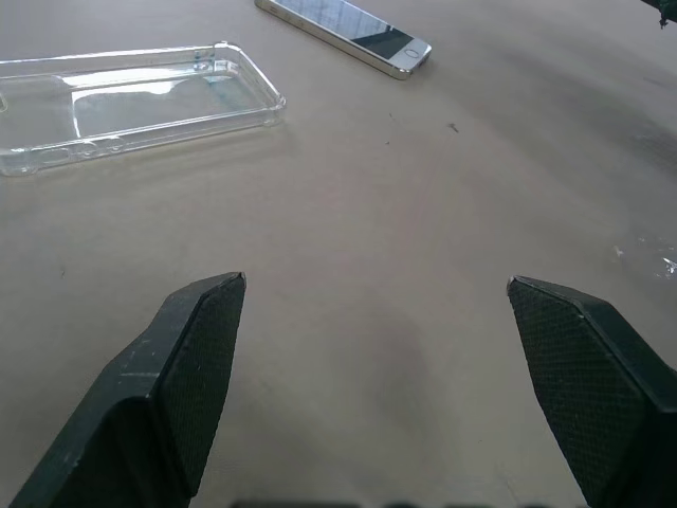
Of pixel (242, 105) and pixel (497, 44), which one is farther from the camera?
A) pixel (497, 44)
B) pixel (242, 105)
A
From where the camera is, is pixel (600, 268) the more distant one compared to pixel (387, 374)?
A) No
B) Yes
B
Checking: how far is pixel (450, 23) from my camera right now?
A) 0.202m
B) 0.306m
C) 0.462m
B
